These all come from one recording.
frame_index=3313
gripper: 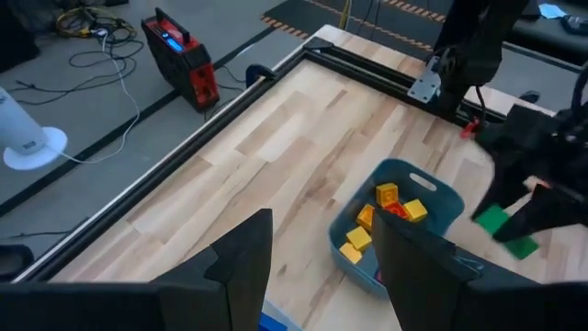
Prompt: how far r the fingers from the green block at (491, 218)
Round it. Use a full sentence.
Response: Measured at the fingertips, my distance to the green block at (491, 218) is 30 centimetres.

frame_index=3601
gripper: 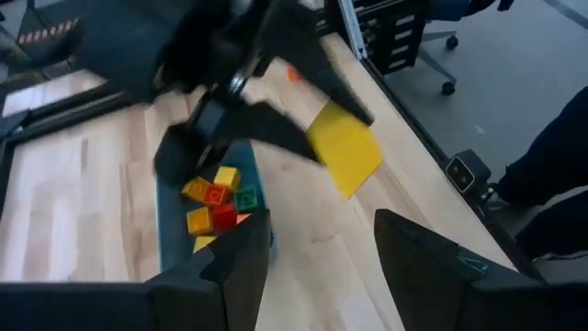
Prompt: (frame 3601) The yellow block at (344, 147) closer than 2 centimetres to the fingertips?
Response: No

